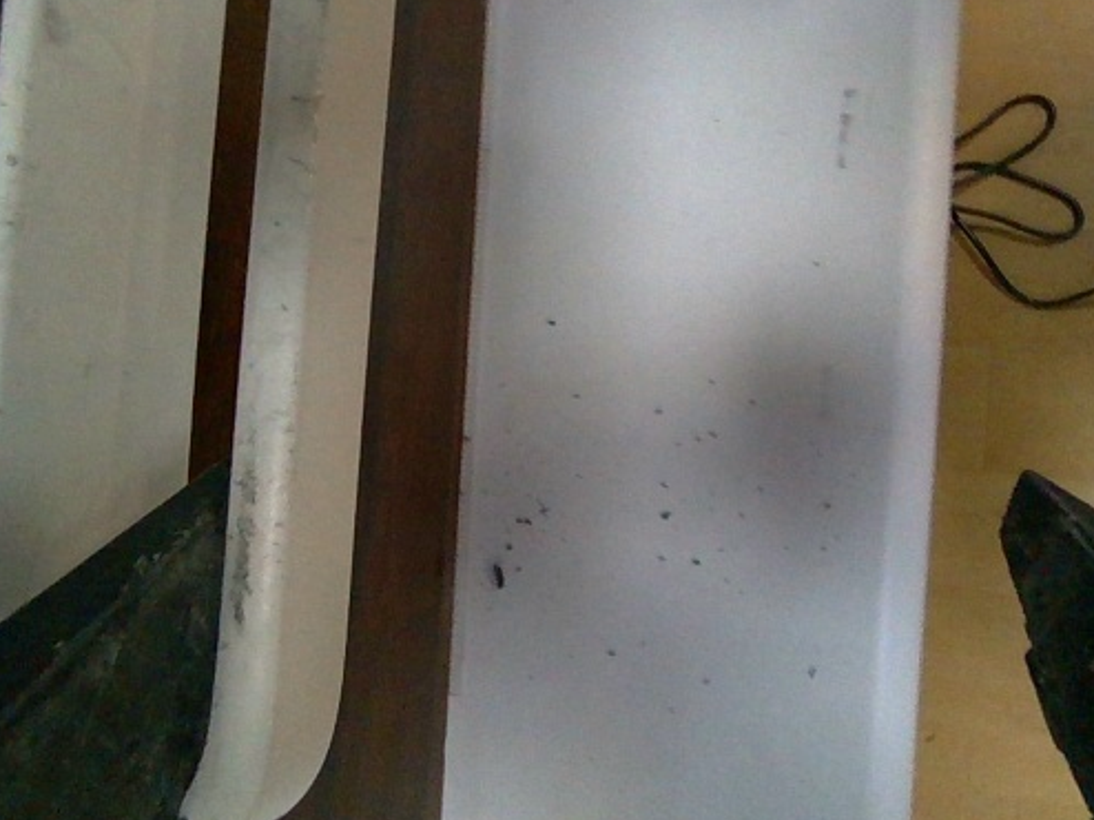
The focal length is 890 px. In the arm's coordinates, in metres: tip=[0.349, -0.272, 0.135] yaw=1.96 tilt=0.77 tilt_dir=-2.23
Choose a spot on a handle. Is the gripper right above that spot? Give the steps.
Handle: pixel (302, 344)
Going straight down, the gripper lands at: (810, 469)
Error right in the picture: about -0.024 m
Error up in the picture: about 0.014 m
Picture right, in the arm's axes = (cos(yaw), sin(yaw)) = (cos(1.96), sin(1.96)) = (-0.379, 0.925)
Picture up, in the arm's axes = (-sin(yaw), cos(yaw)) = (-0.925, -0.379)
Move = error right * picture right + error up * picture up = -0.024 * (-0.379, 0.925) + 0.014 * (-0.925, -0.379) = (-0.004, -0.028) m
Target = tip + move = (0.349, -0.272) + (-0.004, -0.028) = (0.345, -0.300) m
Length of the move = sqrt((-0.004)^2 + (-0.028)^2) = 0.028 m
Lined up (within 0.02 m)? 0.028 >= 0.02, so no
